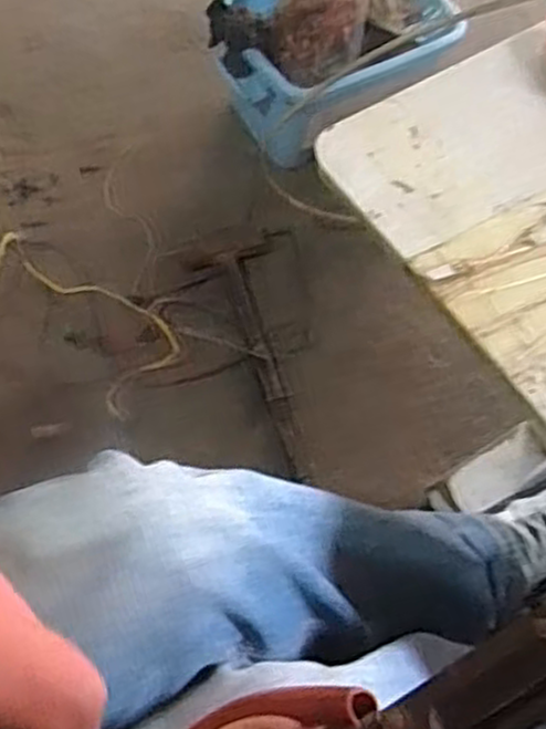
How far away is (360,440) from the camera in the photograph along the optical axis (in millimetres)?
918

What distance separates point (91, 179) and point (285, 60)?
11.29 inches

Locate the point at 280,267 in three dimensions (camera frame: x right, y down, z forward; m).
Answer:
(0.008, -0.118, 1.015)

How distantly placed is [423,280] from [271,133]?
0.570m

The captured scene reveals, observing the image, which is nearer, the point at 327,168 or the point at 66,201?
the point at 327,168

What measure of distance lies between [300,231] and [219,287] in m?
0.128

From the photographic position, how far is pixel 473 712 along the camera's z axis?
0.534ft

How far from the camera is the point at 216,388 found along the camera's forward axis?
0.930 m

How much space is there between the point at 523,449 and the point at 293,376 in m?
0.263

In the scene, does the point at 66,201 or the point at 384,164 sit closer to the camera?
the point at 384,164

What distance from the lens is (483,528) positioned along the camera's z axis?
68.0 cm

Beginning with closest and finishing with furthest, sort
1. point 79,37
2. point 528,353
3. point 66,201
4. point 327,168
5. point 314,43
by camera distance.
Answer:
1. point 528,353
2. point 327,168
3. point 314,43
4. point 66,201
5. point 79,37

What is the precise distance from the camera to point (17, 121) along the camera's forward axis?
1.084 metres

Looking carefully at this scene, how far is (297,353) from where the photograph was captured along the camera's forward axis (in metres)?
0.965

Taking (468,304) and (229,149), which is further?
(229,149)

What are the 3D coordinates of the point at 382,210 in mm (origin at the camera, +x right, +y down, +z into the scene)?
(68, -96, 527)

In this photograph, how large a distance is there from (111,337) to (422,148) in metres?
0.489

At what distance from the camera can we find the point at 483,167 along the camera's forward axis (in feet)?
1.791

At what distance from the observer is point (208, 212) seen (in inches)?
40.41

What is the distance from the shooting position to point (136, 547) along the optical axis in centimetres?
37.6

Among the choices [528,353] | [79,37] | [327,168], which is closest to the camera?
[528,353]

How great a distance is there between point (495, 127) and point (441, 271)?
12.3 centimetres

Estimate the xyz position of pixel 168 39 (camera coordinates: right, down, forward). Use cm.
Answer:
(-14.9, -46.2, 117.5)
